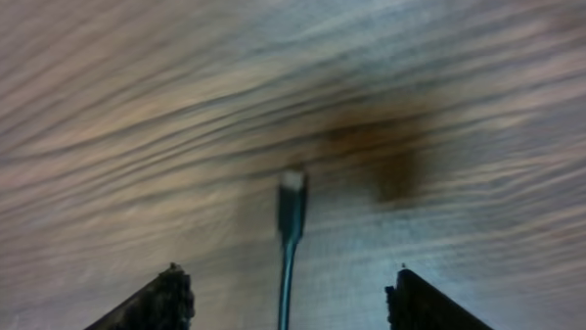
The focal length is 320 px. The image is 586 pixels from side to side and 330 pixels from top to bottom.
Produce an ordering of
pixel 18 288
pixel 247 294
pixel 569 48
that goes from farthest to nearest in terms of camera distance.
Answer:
pixel 18 288, pixel 247 294, pixel 569 48

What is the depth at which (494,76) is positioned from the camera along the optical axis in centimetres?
10.8

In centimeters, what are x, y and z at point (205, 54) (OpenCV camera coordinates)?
(-3.4, -4.3, 12.4)

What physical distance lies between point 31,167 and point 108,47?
2.82 inches

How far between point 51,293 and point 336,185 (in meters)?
0.160

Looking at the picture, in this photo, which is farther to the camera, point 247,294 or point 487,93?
point 247,294

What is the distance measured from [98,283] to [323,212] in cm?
12.1

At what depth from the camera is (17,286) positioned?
169 millimetres

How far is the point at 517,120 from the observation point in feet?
0.362

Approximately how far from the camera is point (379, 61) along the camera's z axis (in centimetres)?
11.4

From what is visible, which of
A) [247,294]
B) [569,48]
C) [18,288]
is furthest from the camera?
[18,288]

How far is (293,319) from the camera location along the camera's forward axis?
0.473 feet

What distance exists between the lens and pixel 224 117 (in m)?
0.128

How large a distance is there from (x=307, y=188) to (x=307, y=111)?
1.22 inches

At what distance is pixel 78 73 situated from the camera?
135 mm

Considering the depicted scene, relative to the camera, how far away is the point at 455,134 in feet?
0.377

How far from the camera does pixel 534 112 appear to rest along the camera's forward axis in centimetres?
10.9

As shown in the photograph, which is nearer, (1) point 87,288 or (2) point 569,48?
(2) point 569,48

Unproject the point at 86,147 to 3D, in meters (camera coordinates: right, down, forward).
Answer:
(-0.092, -0.008, 0.142)

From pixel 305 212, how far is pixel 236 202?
30 mm

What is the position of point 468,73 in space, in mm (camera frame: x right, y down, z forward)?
(61, -32, 110)

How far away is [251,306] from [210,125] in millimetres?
84
